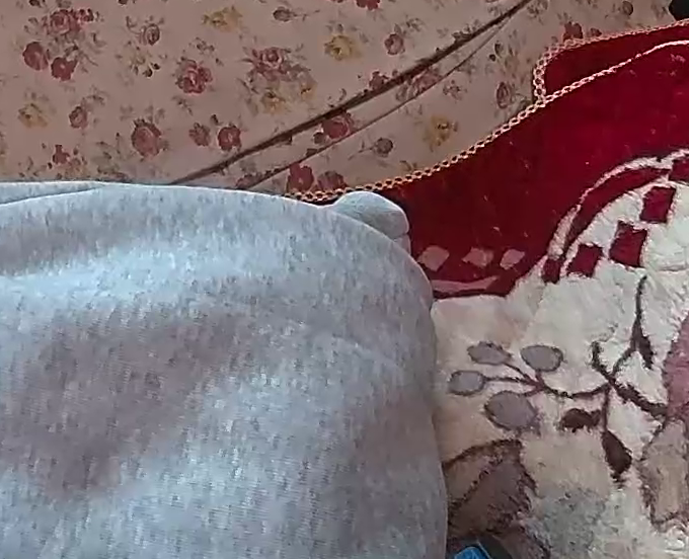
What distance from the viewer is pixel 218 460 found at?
160 mm

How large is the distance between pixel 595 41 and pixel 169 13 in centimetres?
35.0

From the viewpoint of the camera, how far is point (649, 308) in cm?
31.7

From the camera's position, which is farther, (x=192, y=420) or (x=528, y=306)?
(x=528, y=306)

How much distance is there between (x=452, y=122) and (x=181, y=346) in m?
0.366

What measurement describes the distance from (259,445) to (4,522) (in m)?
0.074

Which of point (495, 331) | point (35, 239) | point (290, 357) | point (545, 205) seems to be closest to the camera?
point (290, 357)

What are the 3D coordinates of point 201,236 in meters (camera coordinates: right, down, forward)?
(-0.048, -0.015, 0.208)

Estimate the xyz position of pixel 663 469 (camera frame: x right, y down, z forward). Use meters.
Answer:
(0.159, 0.083, 0.264)

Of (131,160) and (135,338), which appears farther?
(131,160)

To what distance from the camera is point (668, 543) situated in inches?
9.24

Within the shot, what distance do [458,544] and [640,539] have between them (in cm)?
8.9

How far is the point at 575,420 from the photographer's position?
0.297 m

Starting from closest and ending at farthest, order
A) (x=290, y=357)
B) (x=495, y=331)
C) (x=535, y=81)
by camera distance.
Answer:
1. (x=290, y=357)
2. (x=495, y=331)
3. (x=535, y=81)

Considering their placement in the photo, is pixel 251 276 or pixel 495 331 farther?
pixel 495 331

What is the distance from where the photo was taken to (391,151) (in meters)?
0.485

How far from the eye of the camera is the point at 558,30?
0.469 m

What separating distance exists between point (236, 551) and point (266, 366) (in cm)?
5.4

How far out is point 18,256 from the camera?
0.203 m

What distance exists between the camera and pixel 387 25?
474 millimetres

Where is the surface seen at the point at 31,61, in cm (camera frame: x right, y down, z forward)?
(-25.3, -19.6, 46.0)

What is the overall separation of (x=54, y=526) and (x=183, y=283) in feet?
0.271

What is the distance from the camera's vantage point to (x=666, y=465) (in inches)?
10.44
